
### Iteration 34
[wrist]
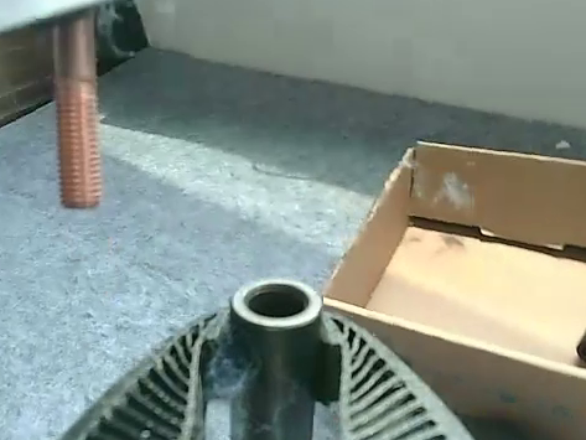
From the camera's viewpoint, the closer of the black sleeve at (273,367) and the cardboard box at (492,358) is the black sleeve.

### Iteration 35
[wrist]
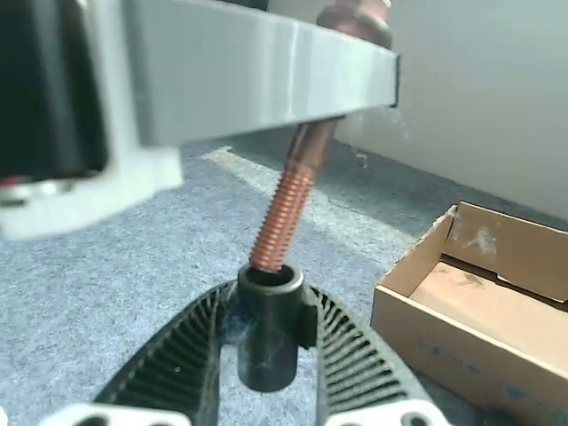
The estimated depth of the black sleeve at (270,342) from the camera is 4.3 inches.
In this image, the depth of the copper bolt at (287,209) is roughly 4.3 inches.
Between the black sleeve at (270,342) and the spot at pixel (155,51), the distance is 3.1 inches.
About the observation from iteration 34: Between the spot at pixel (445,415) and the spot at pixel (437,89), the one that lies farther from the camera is the spot at pixel (437,89).
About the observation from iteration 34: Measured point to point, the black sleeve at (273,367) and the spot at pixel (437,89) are 18.0 inches apart.
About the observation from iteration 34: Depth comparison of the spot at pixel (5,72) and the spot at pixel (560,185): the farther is the spot at pixel (5,72).
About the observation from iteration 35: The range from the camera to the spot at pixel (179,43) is 2.5 inches.
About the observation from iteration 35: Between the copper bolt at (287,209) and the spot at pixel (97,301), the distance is 10.9 inches.
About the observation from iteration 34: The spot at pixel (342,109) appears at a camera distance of 21.3 inches.
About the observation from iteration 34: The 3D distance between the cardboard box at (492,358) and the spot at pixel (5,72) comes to 24.1 inches.
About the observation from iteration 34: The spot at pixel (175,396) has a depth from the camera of 3.9 inches.
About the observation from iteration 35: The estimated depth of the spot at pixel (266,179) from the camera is 21.0 inches.
